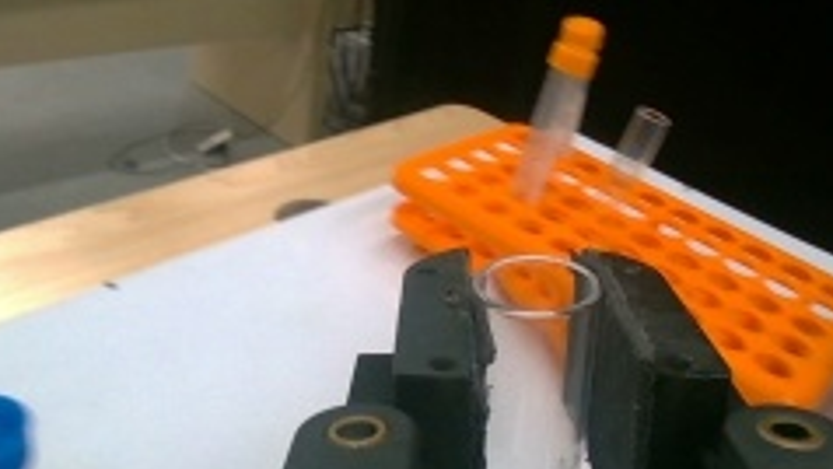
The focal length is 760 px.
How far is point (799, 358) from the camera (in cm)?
33.2
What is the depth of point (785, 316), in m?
0.359
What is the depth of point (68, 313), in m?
0.348
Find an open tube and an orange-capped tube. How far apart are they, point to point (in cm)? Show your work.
Open tube: at (642, 138), depth ≈ 35.5 cm
Orange-capped tube: at (558, 103), depth ≈ 38.2 cm
Offset in the image plane ≈ 4.2 cm
Depth offset = 38.2 − 35.5 = 2.7 cm
Straight-line distance = √(offset in the image plane² + depth offset²) = √(4.2² + 2.7²) = 5.0 cm
